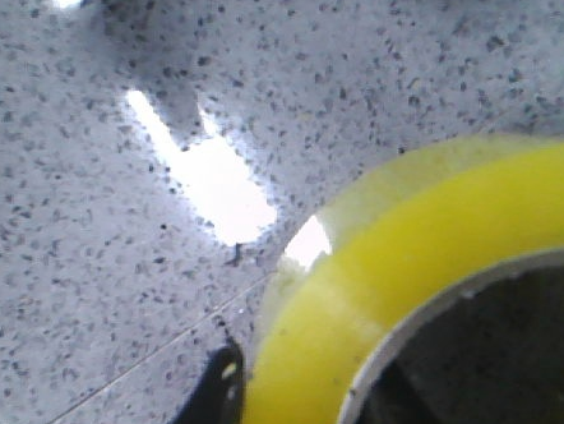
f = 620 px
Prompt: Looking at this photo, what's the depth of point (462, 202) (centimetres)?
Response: Looks like 8.4cm.

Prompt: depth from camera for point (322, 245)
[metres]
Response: It's 0.094m away.

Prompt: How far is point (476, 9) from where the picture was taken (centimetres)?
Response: I'd estimate 15.9cm.

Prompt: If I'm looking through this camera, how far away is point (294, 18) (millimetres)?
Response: About 162mm.

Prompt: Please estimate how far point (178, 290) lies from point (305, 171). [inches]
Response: Approximately 1.9in.

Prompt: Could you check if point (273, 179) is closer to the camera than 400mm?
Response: Yes

